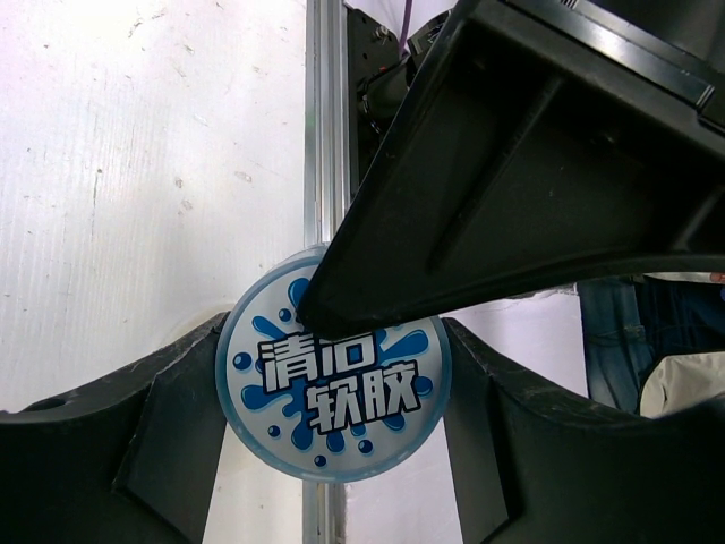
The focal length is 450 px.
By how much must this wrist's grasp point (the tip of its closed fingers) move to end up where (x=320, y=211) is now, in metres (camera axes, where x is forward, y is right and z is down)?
(0.235, -0.024, -0.073)

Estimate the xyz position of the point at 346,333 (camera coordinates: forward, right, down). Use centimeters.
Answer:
(11.9, -0.2, 1.5)

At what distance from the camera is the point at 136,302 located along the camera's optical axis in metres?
0.268

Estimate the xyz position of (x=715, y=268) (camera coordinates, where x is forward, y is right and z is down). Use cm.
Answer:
(10.7, 8.8, -0.2)

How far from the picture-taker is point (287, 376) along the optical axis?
12.2 centimetres

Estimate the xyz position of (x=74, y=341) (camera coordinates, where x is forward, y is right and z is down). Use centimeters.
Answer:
(24.2, -15.4, 3.6)

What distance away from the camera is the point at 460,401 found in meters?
0.112

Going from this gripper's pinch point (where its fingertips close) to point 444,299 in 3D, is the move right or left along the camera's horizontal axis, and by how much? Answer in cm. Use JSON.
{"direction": "right", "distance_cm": 2.8}

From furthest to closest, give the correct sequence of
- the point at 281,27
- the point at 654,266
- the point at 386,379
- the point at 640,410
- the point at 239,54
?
the point at 640,410 → the point at 281,27 → the point at 239,54 → the point at 386,379 → the point at 654,266

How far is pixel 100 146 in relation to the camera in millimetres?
263

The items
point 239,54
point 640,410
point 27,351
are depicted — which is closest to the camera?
point 27,351

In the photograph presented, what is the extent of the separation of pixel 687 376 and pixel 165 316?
1.085 m

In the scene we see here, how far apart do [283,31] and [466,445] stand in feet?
1.247

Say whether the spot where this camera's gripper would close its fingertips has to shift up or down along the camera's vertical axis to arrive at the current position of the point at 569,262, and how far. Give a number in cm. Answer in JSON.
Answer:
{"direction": "up", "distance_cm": 2.0}

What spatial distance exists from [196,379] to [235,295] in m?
0.216

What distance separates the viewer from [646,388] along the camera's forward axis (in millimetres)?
960

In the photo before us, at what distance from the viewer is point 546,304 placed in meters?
0.682

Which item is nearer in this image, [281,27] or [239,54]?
[239,54]

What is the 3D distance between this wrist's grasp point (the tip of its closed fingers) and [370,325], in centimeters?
3.4

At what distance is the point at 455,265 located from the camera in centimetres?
11.1

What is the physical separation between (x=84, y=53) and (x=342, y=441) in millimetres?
278

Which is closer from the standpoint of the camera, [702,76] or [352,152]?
[702,76]

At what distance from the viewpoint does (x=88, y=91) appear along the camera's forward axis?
0.263 metres

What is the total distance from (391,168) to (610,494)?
0.255ft

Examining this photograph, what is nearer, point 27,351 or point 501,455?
point 501,455

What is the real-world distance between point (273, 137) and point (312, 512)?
11.87 inches

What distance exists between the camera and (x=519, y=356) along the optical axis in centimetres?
59.6
